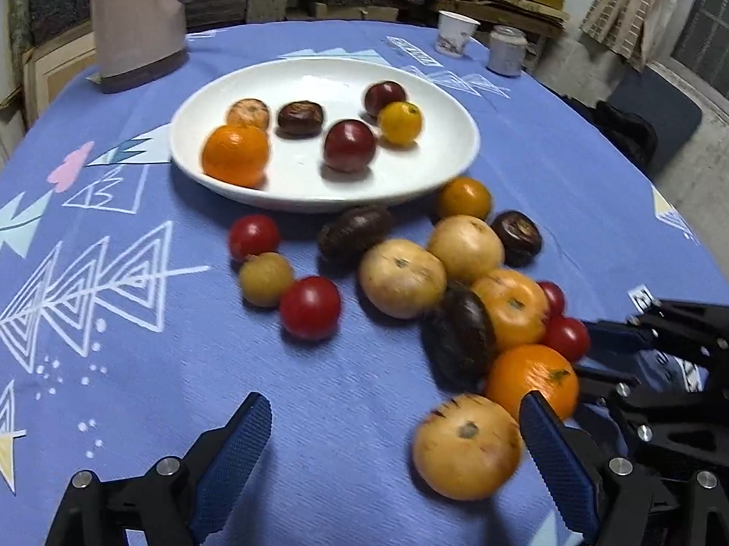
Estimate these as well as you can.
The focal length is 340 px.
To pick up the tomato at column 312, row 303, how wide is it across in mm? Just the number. 29
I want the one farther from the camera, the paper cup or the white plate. paper cup
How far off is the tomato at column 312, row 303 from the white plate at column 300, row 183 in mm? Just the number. 112
